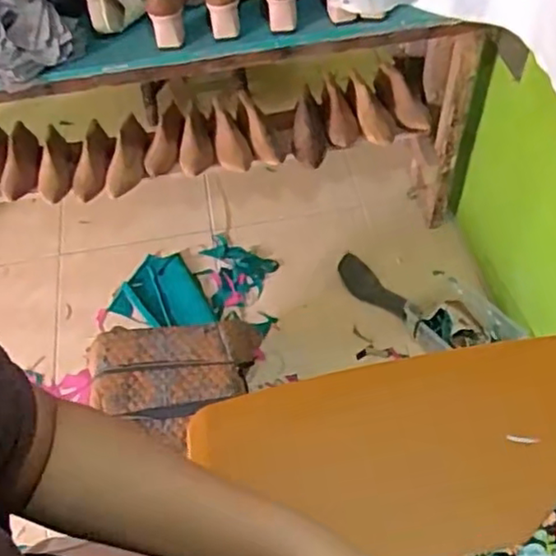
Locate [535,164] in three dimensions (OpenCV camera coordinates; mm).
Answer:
(532, -233, 1355)

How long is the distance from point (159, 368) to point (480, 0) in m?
0.86

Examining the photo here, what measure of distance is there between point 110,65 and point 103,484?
934 millimetres

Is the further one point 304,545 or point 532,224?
point 532,224

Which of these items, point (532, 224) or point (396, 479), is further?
point (532, 224)

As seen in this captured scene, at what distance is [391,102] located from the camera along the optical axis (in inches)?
58.97

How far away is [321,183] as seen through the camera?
1766 millimetres

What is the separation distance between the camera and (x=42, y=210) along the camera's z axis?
5.594ft

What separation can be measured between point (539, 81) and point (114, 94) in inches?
42.30

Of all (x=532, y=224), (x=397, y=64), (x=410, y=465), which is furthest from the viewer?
(x=397, y=64)

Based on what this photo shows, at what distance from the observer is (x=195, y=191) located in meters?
1.72

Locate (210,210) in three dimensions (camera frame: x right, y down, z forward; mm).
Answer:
(-174, -173, 1699)

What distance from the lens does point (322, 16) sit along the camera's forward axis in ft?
3.81

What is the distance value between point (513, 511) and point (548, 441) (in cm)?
7.1

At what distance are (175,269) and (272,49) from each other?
0.64m

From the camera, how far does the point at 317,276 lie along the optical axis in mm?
1554

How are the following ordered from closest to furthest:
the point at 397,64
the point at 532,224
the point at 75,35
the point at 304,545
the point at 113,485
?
the point at 304,545
the point at 113,485
the point at 75,35
the point at 532,224
the point at 397,64

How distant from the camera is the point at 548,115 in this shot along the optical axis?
127.1 cm

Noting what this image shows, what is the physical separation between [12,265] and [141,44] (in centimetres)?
77.3

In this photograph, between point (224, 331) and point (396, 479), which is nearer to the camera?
point (396, 479)

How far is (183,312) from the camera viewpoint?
1.56 metres

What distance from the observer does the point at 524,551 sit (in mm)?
516

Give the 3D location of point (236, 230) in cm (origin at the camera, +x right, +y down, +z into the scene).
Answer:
(-10.5, -11.9, 165.3)
